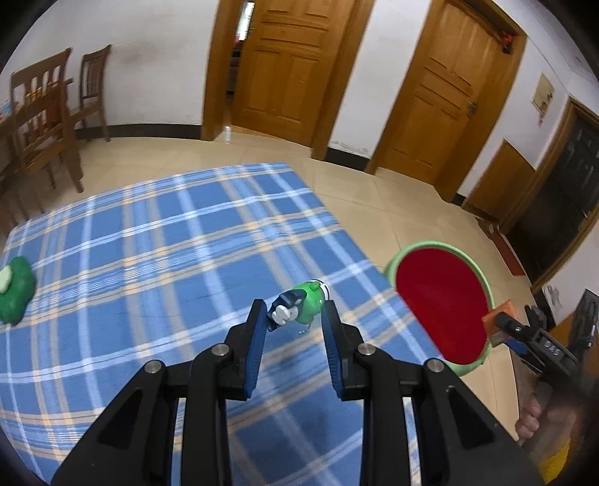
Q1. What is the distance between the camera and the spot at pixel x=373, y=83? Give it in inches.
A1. The spot at pixel x=373, y=83 sits about 47.6 inches away.

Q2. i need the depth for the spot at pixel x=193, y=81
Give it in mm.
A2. That's 1212 millimeters.

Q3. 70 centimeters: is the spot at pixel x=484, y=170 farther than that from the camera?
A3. Yes.

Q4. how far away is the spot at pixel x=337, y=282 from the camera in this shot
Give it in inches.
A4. 9.8 inches, roughly.

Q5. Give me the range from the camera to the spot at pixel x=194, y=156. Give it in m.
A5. 1.390 meters from the camera.

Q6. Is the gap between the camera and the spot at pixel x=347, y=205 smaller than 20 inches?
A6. No.

